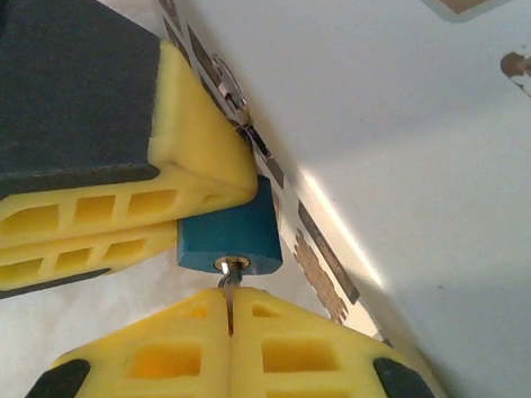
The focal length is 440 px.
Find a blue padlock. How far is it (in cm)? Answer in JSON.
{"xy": [241, 235], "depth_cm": 10.1}
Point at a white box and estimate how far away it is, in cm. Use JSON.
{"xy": [413, 115], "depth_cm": 8.9}
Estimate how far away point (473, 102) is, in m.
0.089
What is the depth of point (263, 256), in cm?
10.1
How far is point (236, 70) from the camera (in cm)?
10.3
